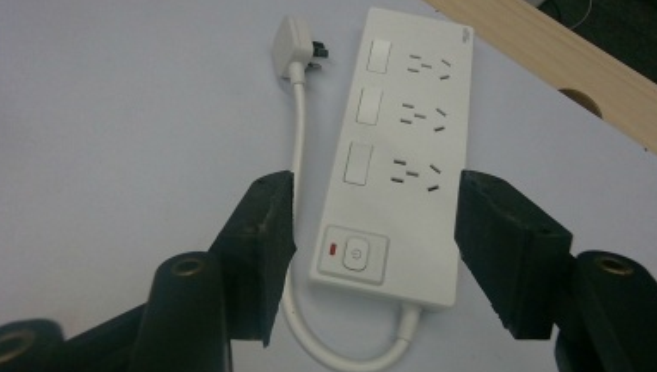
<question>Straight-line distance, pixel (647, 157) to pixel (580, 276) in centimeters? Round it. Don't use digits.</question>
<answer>Twenty-nine centimetres.</answer>
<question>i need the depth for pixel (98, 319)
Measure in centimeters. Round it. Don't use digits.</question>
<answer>Twenty-two centimetres.</answer>
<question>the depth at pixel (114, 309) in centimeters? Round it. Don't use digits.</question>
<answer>Twenty-three centimetres.</answer>
